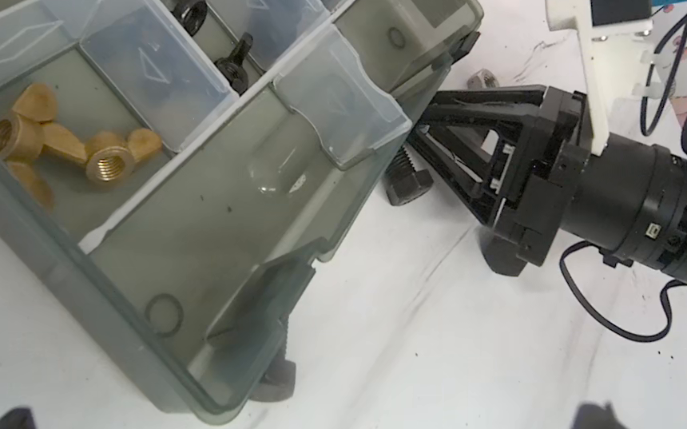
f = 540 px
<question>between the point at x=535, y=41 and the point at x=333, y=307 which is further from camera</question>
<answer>That's the point at x=535, y=41.</answer>
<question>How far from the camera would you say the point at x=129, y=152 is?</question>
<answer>About 204 millimeters from the camera.</answer>
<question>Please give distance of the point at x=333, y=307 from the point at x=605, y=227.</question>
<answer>roughly 146 millimeters</answer>
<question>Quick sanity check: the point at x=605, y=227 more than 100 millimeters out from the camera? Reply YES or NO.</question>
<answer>YES</answer>
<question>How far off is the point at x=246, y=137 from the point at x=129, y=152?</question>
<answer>That's roughly 70 millimeters.</answer>
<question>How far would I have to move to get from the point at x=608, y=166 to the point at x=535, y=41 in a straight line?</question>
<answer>269 millimeters or so.</answer>
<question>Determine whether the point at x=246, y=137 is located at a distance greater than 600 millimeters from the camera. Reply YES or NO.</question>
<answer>NO</answer>
